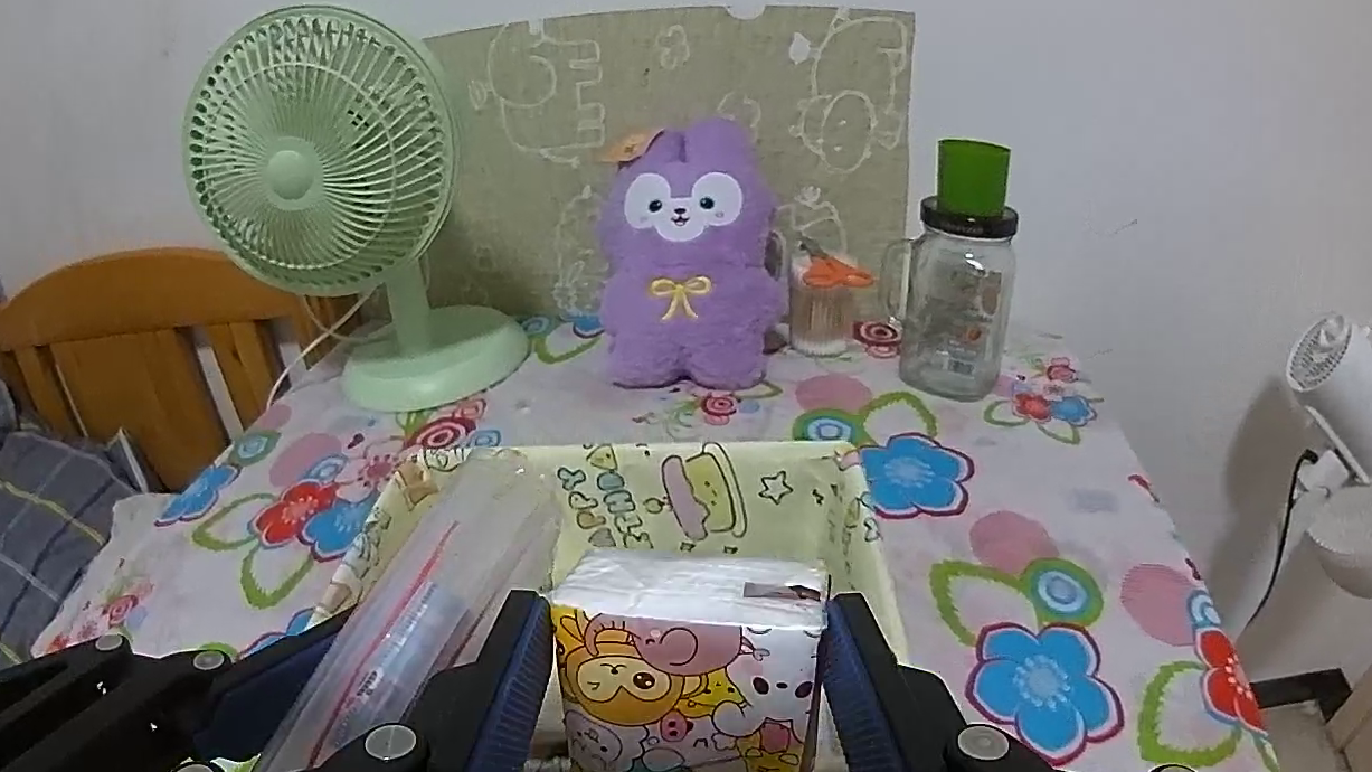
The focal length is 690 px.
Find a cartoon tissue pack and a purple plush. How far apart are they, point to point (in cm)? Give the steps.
Cartoon tissue pack: pixel (687, 660), depth ≈ 11.6 cm
Purple plush: pixel (692, 302), depth ≈ 49.8 cm
Gap in the image plane ≈ 13.6 cm
Depth gap = 49.8 - 11.6 = 38.2 cm
Total distance = √(gap in the image plane² + depth gap²) = √(13.6² + 38.2²) = 40.5 cm
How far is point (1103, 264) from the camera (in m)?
0.55
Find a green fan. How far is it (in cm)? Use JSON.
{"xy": [320, 125], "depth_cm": 36.3}
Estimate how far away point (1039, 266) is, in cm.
56.7
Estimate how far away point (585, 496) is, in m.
0.29
